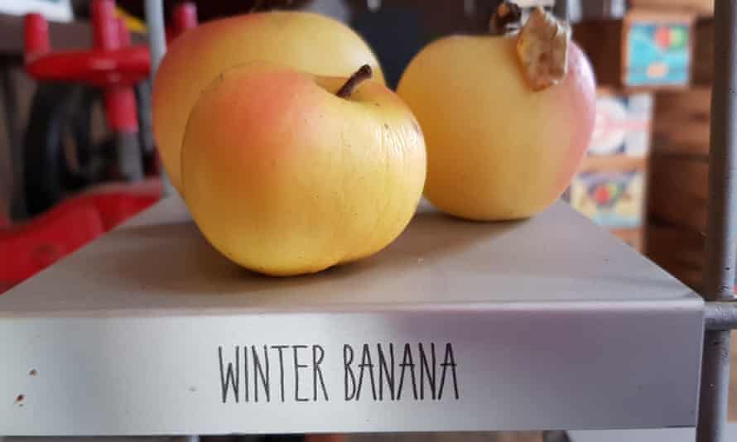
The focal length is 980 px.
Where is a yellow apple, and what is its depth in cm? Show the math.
Location: (300, 168)
Edges: (182, 161), (424, 173)
Size in pixels = √((424 - 182)² + (173 - 161)²) = 242 px
Physical size ≈ 7.8 cm
Depth = focal length · physical size / size in pixels = 980 · 7.8 / 242 = 31.6 cm
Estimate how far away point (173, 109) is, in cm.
34.5
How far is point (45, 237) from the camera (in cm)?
46.0
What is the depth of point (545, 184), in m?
0.347
